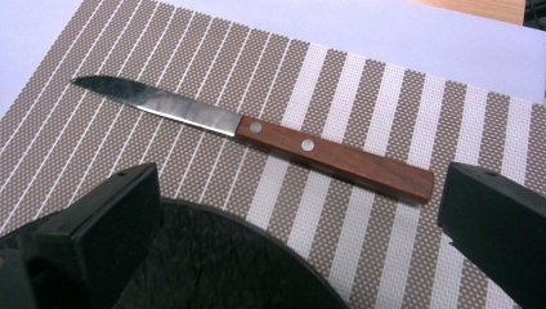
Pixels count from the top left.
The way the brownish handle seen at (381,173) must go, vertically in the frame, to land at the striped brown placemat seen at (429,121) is up.
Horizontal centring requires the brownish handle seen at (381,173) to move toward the left.
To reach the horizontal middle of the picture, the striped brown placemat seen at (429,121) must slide left.
